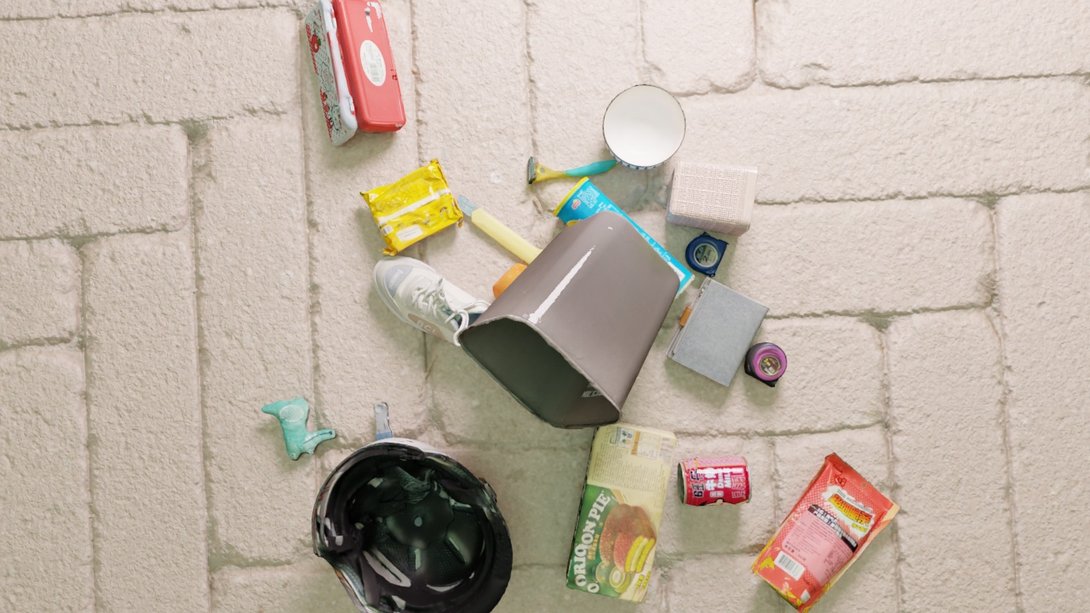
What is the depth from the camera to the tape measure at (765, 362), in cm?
111.7
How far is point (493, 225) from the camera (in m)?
1.128
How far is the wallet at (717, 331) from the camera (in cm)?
112.0
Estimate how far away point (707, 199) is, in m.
1.056
